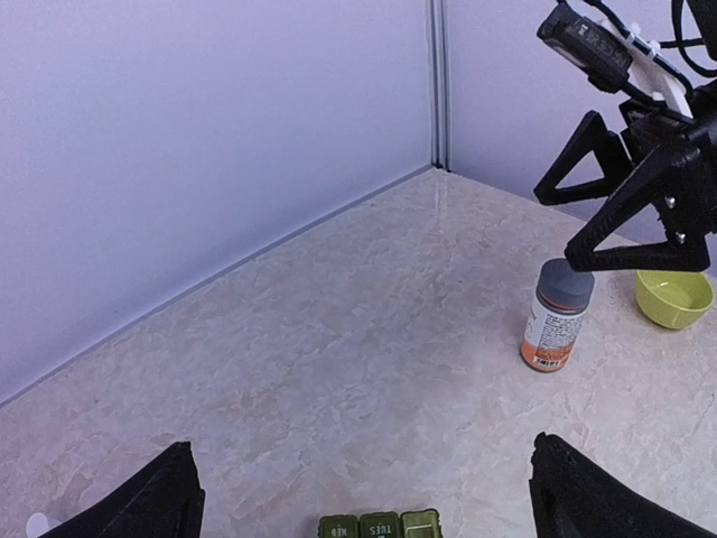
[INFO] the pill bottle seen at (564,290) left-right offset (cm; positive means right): 17
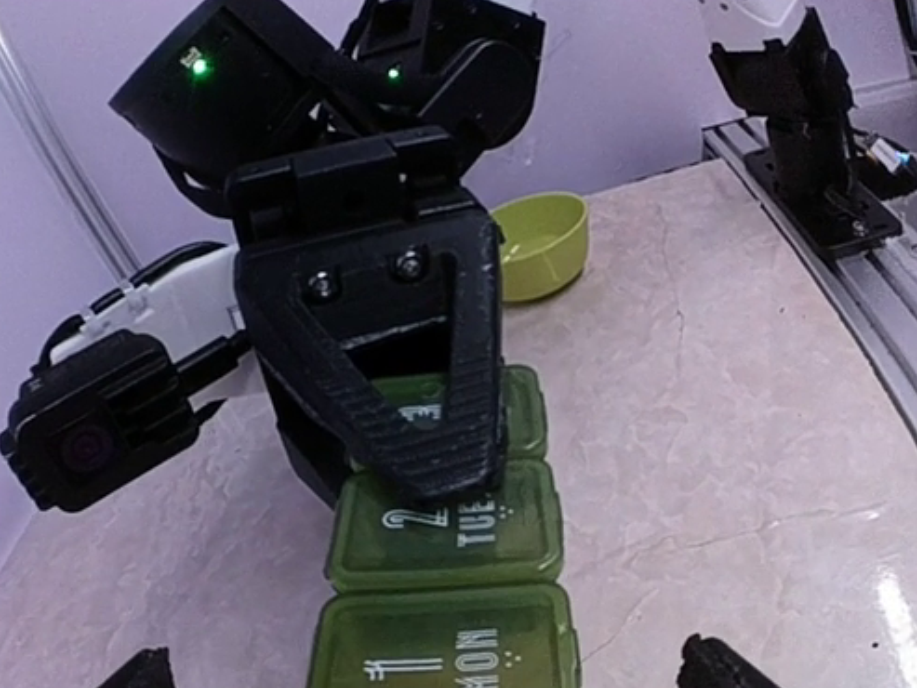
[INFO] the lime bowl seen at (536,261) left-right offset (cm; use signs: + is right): 8
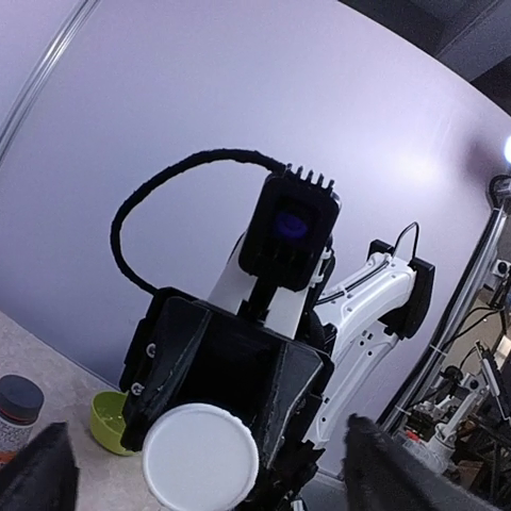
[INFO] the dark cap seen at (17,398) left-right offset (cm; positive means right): -18
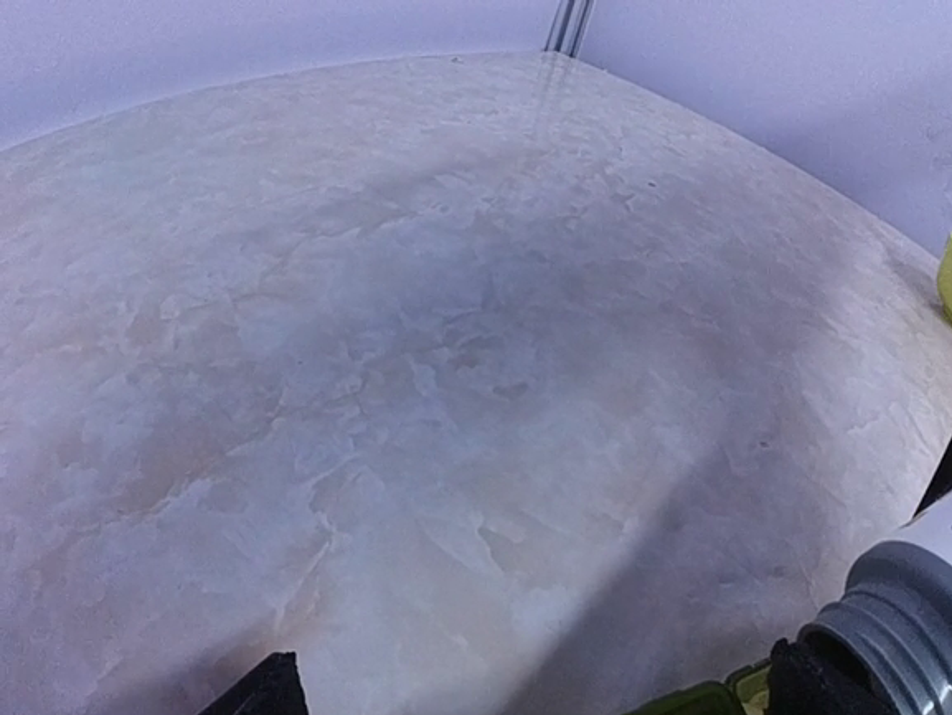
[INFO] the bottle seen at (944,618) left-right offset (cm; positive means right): 7
